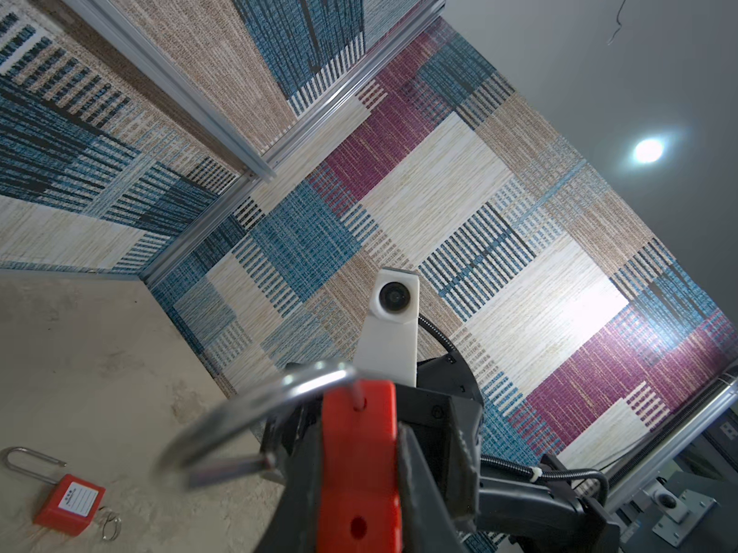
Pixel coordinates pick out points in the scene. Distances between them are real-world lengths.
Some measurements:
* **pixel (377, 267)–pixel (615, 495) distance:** 67 cm
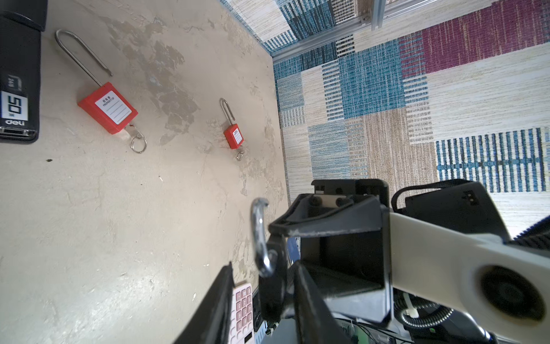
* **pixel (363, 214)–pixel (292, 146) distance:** 73 cm
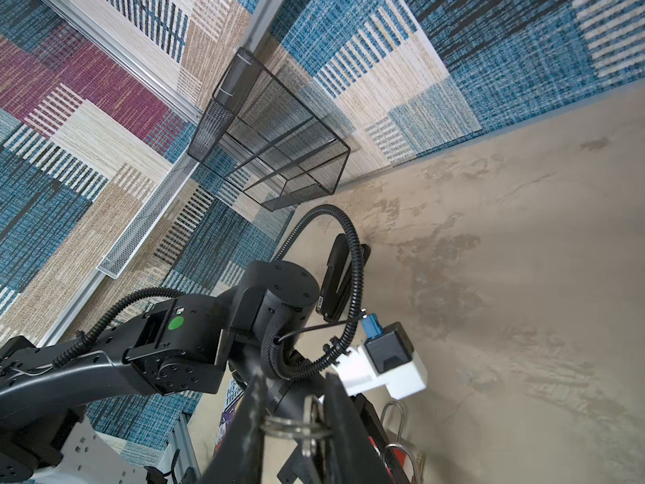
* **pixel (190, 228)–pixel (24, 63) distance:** 54 cm
